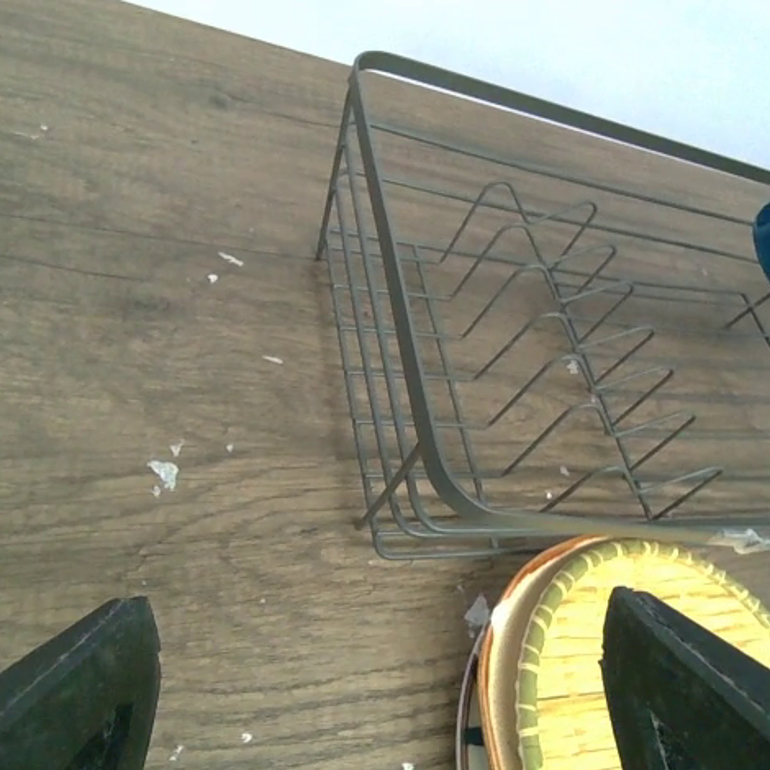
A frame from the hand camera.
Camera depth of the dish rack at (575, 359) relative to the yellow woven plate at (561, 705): farther.
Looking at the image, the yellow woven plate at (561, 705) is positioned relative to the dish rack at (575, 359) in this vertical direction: down.
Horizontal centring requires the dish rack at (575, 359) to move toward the left.
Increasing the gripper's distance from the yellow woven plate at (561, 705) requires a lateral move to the left.
